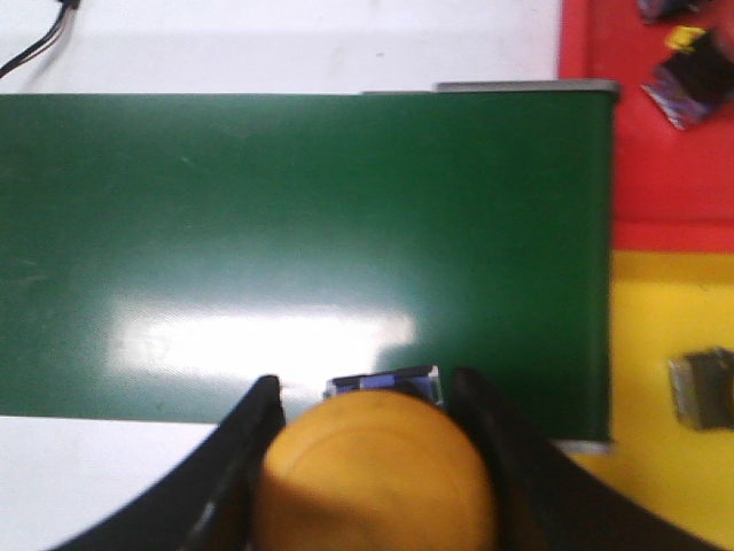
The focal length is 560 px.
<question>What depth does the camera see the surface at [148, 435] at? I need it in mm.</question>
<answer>From the lens, the surface at [148, 435] is about 307 mm away.</answer>
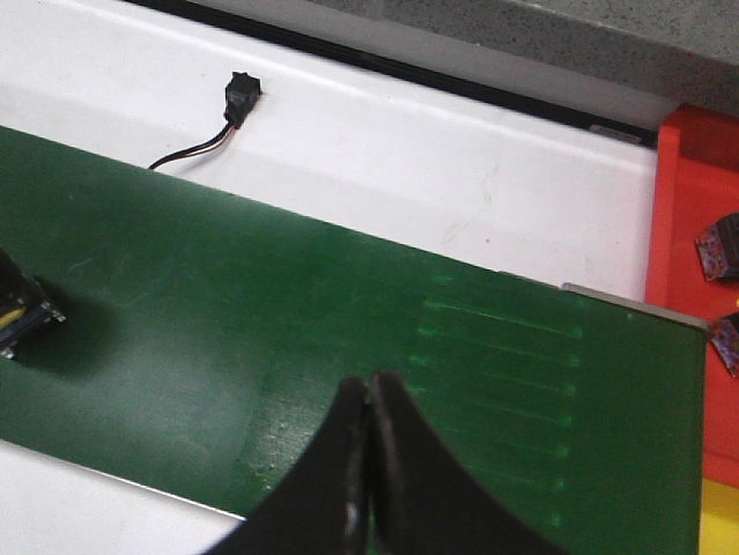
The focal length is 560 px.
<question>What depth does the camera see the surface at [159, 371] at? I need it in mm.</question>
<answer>From the lens, the surface at [159, 371] is about 267 mm away.</answer>
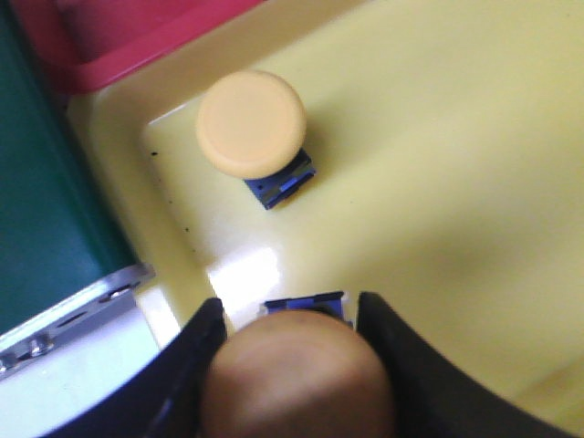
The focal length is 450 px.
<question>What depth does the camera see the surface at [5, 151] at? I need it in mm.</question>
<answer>From the lens, the surface at [5, 151] is about 169 mm away.</answer>
